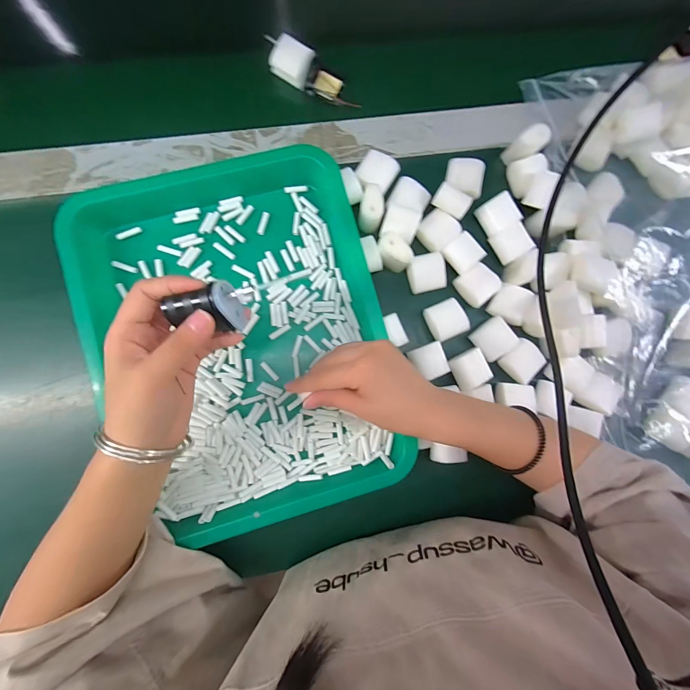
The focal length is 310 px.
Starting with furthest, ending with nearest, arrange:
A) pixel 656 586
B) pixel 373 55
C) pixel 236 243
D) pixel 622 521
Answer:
1. pixel 373 55
2. pixel 236 243
3. pixel 622 521
4. pixel 656 586

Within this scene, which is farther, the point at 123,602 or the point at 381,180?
the point at 381,180

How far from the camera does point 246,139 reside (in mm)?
329

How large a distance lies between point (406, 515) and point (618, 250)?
356 millimetres

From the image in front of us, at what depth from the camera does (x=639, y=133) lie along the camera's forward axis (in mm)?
322

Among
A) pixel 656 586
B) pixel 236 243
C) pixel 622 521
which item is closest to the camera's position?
pixel 656 586

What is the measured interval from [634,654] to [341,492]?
19.6cm

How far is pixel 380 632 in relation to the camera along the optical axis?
197 mm

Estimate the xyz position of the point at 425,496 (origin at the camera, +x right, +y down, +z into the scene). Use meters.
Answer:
(0.085, 0.159, 0.328)

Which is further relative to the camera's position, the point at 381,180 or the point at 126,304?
the point at 381,180

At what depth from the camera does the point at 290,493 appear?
28.8 cm

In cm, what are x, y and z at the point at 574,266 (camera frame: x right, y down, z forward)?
(23.4, -8.0, 31.8)

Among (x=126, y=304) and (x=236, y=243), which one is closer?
(x=126, y=304)

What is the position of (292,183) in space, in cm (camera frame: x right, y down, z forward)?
(-5.3, -16.4, 31.9)

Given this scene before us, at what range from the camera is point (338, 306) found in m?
0.317

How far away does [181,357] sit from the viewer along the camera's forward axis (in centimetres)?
18.9

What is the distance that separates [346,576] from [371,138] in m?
0.421

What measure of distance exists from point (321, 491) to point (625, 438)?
313mm

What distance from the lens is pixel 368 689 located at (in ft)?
0.549

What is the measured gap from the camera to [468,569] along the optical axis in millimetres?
222

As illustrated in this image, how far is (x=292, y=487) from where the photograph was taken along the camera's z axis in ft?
0.959

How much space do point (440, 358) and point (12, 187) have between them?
0.451 metres

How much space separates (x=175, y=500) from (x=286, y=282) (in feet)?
0.740
